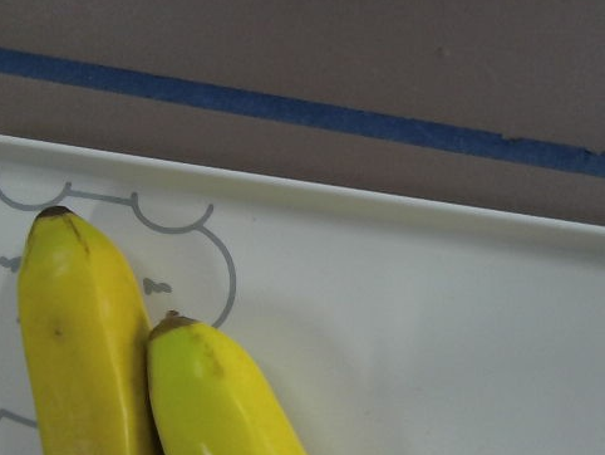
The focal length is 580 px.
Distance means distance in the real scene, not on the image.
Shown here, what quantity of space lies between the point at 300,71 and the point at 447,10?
0.061 m

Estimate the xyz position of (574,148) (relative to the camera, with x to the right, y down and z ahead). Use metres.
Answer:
(0.100, -0.029, 0.211)

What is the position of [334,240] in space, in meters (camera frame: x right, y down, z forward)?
(0.012, 0.005, 0.211)

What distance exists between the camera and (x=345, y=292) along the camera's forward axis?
0.208 m

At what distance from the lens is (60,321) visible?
17.9 centimetres

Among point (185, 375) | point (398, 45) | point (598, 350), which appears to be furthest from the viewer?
point (398, 45)

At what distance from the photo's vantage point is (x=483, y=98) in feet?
0.708

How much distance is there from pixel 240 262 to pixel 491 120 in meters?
0.106

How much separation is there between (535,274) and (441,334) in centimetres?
4.0

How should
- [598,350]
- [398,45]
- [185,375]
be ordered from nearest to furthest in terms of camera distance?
[185,375]
[598,350]
[398,45]

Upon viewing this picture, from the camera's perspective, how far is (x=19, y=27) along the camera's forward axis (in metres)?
0.232

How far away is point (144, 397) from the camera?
0.181 m

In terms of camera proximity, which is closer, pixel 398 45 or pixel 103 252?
pixel 103 252

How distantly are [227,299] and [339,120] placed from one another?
0.256 ft

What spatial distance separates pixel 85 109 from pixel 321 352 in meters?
0.128

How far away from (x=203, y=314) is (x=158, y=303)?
0.017 meters

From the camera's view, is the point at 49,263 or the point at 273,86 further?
the point at 273,86

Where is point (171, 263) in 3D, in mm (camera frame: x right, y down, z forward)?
(-48, 13, 214)

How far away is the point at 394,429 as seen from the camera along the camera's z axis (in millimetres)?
201

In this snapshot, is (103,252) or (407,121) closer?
(103,252)

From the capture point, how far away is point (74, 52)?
0.751 ft

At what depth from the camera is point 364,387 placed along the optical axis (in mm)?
203

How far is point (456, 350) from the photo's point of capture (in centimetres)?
20.3
